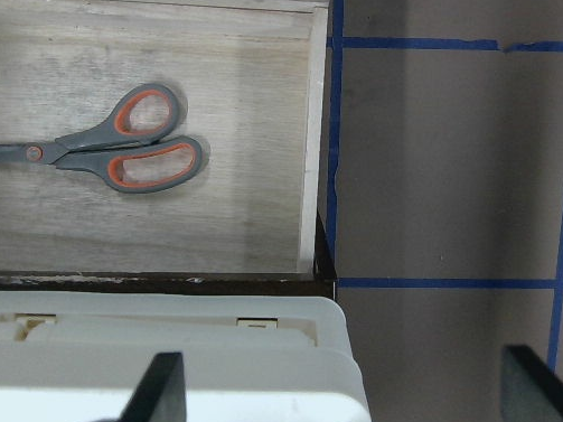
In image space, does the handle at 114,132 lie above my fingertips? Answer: yes
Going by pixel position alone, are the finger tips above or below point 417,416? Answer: above
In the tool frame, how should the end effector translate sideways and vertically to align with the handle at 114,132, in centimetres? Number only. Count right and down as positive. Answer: -14.8, -6.3
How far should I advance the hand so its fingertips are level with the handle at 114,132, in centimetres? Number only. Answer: 22.2
